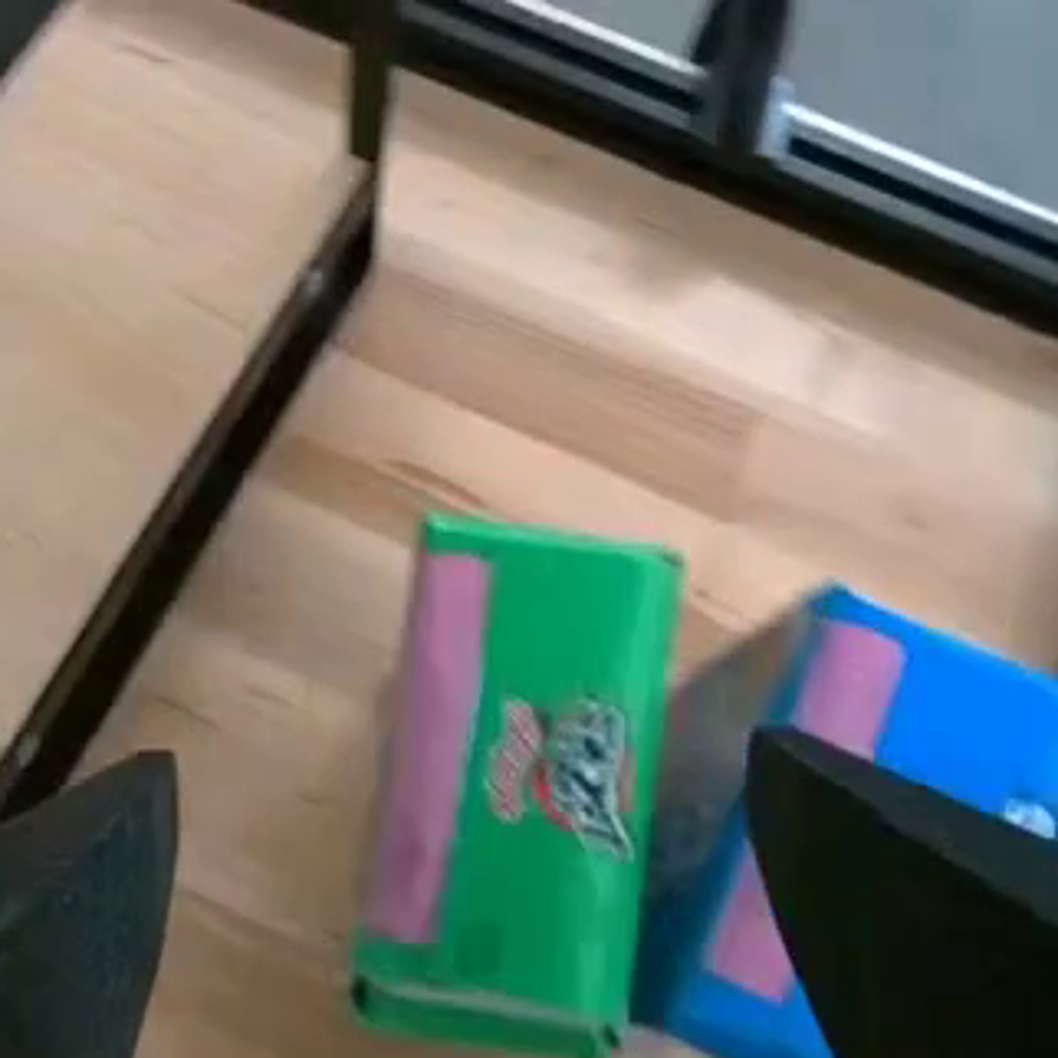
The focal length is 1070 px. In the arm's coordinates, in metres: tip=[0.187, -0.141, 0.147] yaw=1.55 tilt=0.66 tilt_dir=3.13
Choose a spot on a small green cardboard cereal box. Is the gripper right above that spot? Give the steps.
Small green cardboard cereal box: at (517, 786)
Going straight down, the gripper lands at: (451, 807)
Offset right in the picture: about 0.010 m
Offset up in the picture: about 0.003 m
Picture right, in the arm's axes = (cos(yaw), sin(yaw)) = (cos(1.55), sin(1.55)) = (0.021, 1.000)
Picture up, in the arm's axes = (-sin(yaw), cos(yaw)) = (-1.000, 0.021)
Move = offset right * picture right + offset up * picture up = 0.010 * (0.021, 1.000) + 0.003 * (-1.000, 0.021) = (-0.003, 0.010) m
New position = tip + move = (0.187, -0.141) + (-0.003, 0.010) = (0.184, -0.131) m
Distance to move = sqrt((-0.003)^2 + 0.010^2) = 0.010 m
Lined up (within 0.02 m)? 0.010 < 0.02, so yes
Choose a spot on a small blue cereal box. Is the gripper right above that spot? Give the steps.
Small blue cereal box: at (967, 727)
Going straight down, the gripper lands at: (451, 807)
Offset right in the picture: about 0.077 m
Offset up in the picture: about 0.013 m
Picture right, in the arm's axes = (cos(yaw), sin(yaw)) = (cos(1.55), sin(1.55)) = (0.021, 1.000)
Picture up, in the arm's axes = (-sin(yaw), cos(yaw)) = (-1.000, 0.021)
Move = offset right * picture right + offset up * picture up = 0.077 * (0.021, 1.000) + 0.013 * (-1.000, 0.021) = (-0.011, 0.077) m
New position = tip + move = (0.187, -0.141) + (-0.011, 0.077) = (0.176, -0.064) m
Distance to move = sqrt((-0.011)^2 + 0.077^2) = 0.078 m
Lined up (within 0.02 m)? 0.078 >= 0.02, so no
